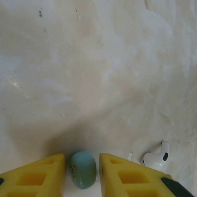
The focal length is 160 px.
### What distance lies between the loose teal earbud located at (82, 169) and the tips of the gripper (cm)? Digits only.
0.7

